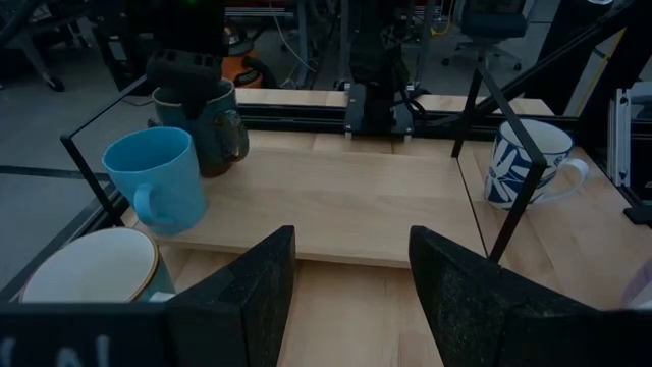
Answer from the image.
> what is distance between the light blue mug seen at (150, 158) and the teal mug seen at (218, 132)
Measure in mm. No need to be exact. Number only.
81
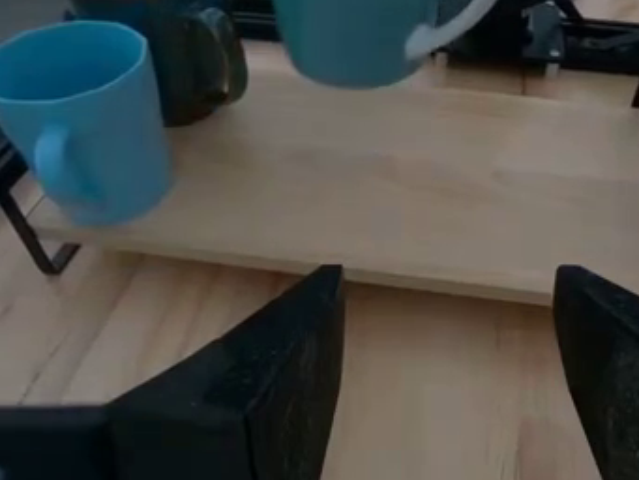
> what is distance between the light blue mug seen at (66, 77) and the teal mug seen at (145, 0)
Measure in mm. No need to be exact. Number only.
68
